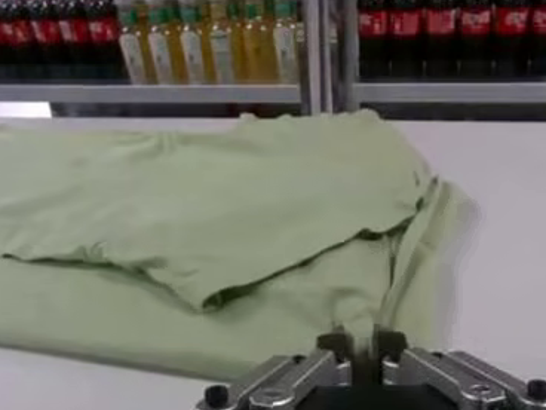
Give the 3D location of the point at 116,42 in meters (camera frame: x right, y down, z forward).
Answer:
(-0.352, -0.371, 1.222)

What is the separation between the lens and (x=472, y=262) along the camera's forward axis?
0.932 feet

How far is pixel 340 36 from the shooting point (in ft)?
3.393

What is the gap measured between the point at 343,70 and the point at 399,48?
5.07 inches

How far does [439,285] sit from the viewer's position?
26.9 centimetres

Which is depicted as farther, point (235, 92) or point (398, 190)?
point (235, 92)

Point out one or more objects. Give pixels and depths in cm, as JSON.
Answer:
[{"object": "bottle shelves", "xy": [359, 24], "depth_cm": 103.6}]

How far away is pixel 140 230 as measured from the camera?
0.362 metres

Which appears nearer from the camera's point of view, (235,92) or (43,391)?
(43,391)

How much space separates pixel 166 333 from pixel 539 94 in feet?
3.144

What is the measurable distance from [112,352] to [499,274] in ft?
0.708

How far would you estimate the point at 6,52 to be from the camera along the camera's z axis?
1.312 m

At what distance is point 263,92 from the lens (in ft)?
3.702

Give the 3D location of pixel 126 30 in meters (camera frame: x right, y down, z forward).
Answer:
(-0.323, -0.391, 1.199)

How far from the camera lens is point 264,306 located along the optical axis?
0.276 metres

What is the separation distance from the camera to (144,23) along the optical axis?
1199 mm

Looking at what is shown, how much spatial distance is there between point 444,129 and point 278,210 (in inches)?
9.61

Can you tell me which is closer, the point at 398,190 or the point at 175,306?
the point at 175,306
